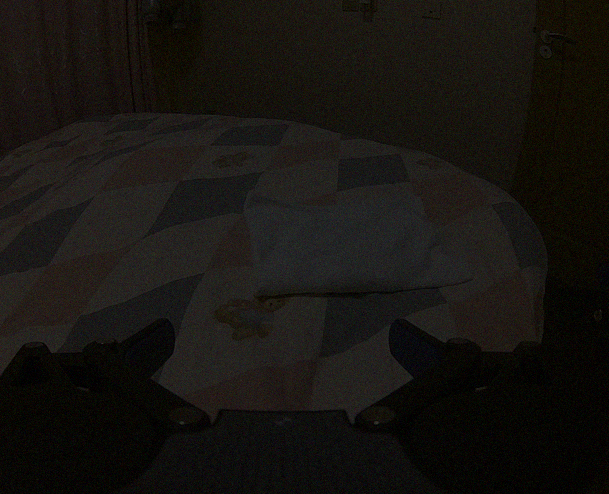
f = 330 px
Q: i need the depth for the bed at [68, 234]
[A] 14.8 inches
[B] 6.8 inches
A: A
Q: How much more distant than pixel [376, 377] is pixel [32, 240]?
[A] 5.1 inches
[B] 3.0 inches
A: A
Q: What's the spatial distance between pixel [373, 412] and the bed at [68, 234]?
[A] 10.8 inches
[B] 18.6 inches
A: B
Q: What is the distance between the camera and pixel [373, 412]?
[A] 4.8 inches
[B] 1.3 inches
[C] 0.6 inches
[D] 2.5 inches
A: D
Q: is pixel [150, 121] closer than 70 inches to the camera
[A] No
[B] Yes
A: B
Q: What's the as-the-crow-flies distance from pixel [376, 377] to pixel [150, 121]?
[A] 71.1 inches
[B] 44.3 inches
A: B
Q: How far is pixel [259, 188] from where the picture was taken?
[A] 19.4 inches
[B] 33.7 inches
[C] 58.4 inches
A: A
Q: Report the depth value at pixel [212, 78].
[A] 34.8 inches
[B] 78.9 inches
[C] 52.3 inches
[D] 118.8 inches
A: B
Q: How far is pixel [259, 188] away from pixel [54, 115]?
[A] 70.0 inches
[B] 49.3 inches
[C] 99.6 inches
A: A
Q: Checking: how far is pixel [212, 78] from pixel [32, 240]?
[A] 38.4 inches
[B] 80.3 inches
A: B
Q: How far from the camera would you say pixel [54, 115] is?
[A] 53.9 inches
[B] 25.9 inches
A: A
